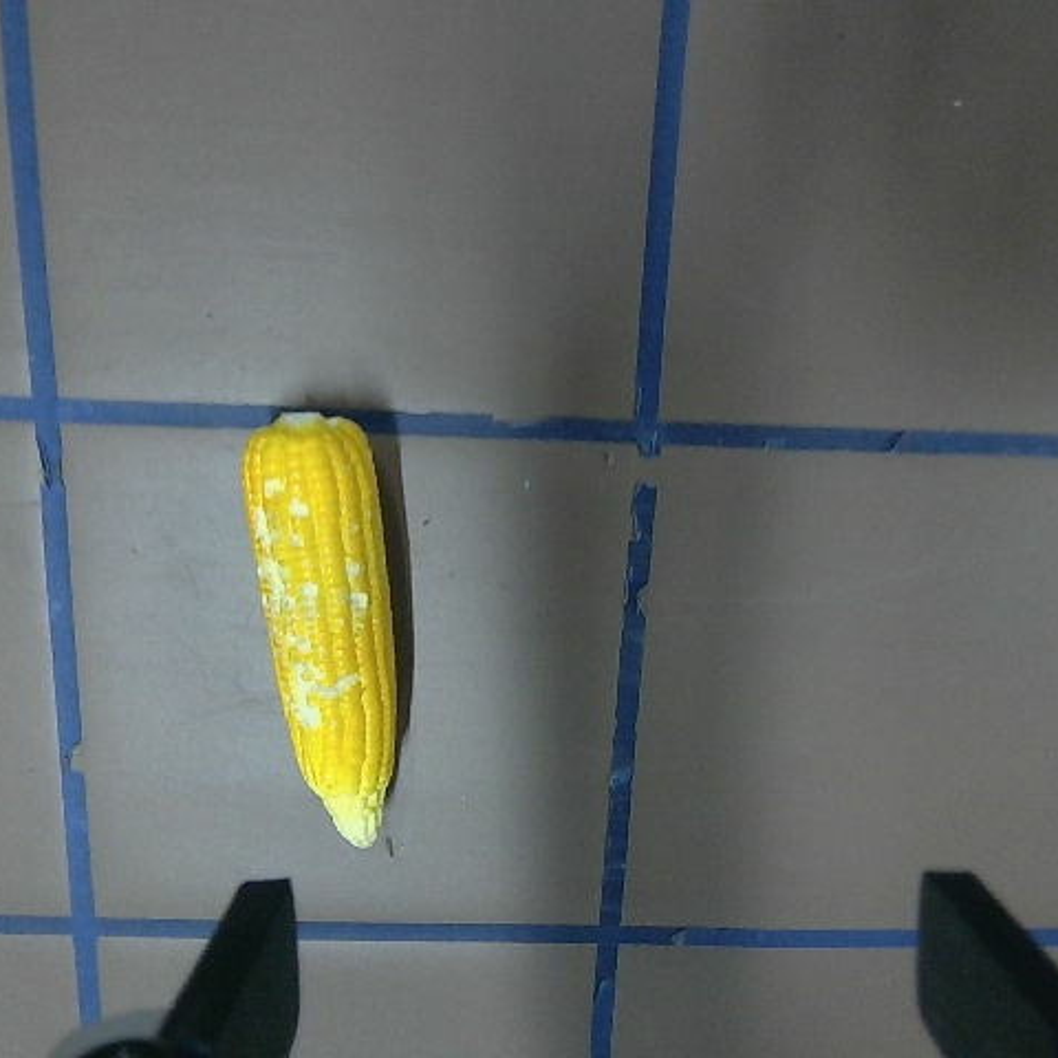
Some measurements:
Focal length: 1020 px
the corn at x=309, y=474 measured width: 4.7 cm
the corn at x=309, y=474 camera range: 36.9 cm
